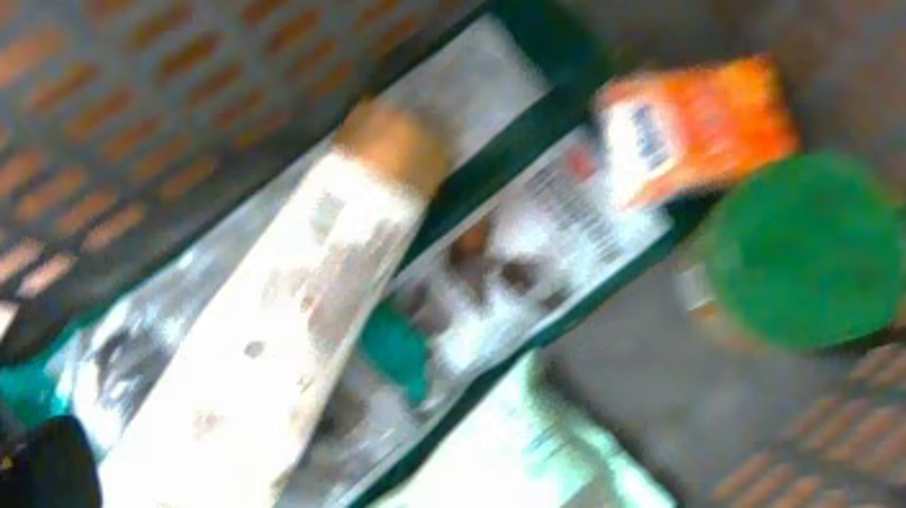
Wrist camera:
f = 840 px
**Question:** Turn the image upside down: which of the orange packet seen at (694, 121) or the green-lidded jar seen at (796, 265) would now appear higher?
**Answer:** the green-lidded jar

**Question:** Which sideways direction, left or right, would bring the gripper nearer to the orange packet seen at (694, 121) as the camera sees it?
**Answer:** right

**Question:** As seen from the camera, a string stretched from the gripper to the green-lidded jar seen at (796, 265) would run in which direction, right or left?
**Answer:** right

